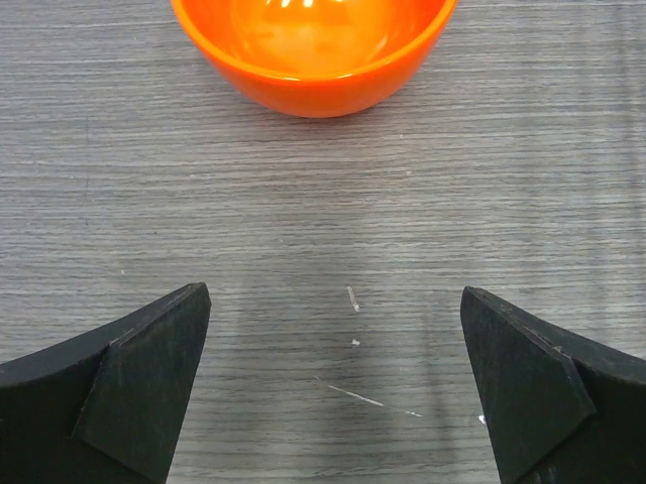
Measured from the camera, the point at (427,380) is 17 centimeters away.
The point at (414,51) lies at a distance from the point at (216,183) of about 10 centimeters.
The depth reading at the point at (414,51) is 15 centimeters.
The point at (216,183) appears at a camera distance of 20 centimeters.
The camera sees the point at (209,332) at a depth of 18 centimeters.
